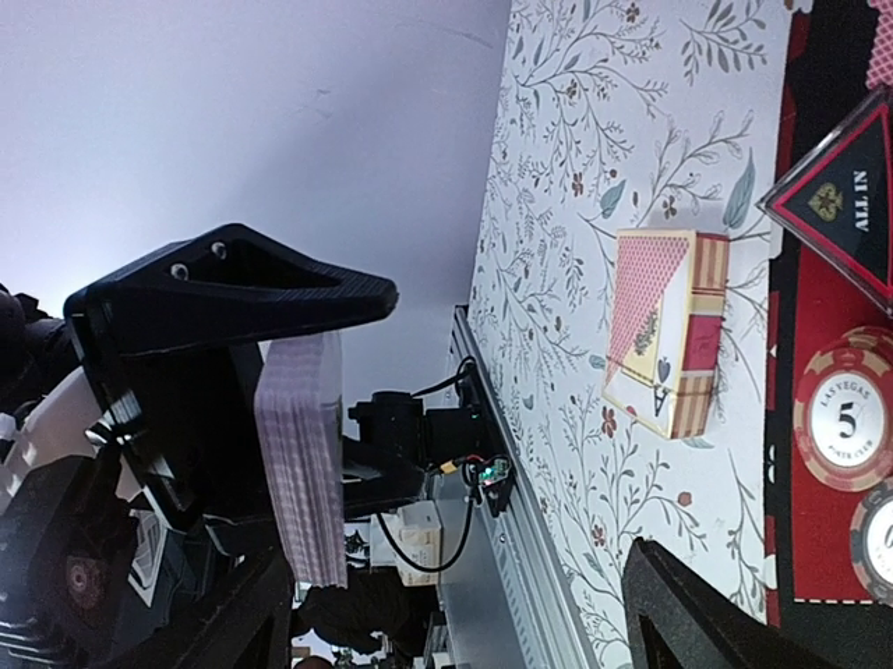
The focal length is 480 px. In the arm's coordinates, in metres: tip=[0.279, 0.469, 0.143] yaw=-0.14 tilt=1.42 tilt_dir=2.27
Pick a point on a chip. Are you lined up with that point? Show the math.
Chip: at (844, 389)
Going straight down, the gripper lands at: (455, 575)
Offset right in the image ≈ 0.026 m
Offset up in the image ≈ 0.034 m
Image right, in the arm's axes = (cos(yaw), sin(yaw)) = (cos(-0.14), sin(-0.14)) = (0.990, -0.140)
Image up, in the arm's axes = (-sin(yaw), cos(yaw)) = (0.140, 0.990)
Move = offset right · image right + offset up · image up = 0.026 · (0.990, -0.140) + 0.034 · (0.140, 0.990) = (0.030, 0.030) m
Target = tip + move = (0.279, 0.469) + (0.030, 0.030) = (0.309, 0.499) m
Distance to move = √(0.030² + 0.030²) = 0.042 m
Lined up (within 0.02 m)? 0.042 ≥ 0.02, so no
